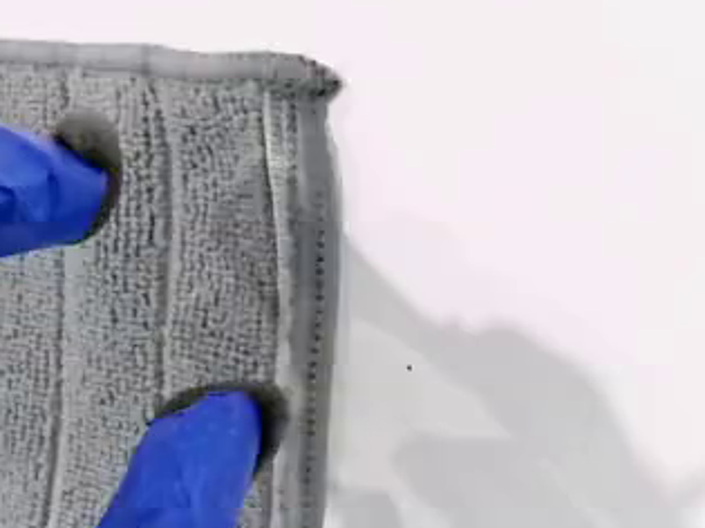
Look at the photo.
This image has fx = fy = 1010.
In the actual world, the surface at 482,213 is how far from the surface at 274,524?
Options: 7 cm | 10 cm
-> 7 cm
Using depth, how far is the surface at 576,227 from the surface at 491,511?
Options: 5 cm | 8 cm
-> 5 cm
Find the distance between the surface at 408,247 and the camera.
Options: 36 cm | 16 cm | 11 cm | 24 cm
-> 16 cm
Check if the surface at 576,227 is closer to camera than the surface at 274,524.
Options: Yes | No
-> Yes
